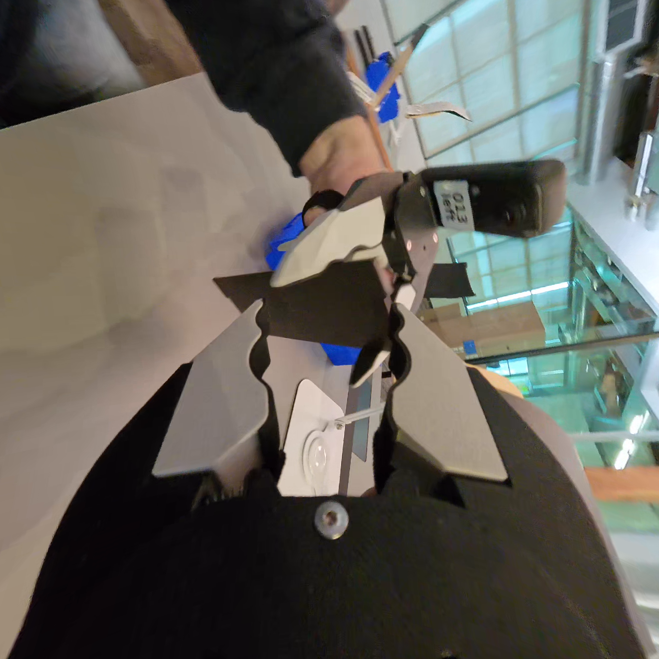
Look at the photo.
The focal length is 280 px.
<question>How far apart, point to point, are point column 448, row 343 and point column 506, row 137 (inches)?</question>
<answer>133.5 in</answer>
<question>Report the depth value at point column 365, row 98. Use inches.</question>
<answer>48.7 in</answer>
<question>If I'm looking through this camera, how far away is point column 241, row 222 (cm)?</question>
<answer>43.2 cm</answer>
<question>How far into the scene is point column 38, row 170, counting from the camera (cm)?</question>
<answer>22.6 cm</answer>
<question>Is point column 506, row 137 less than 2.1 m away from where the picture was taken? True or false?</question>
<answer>False</answer>
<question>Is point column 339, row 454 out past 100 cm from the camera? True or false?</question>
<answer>False</answer>
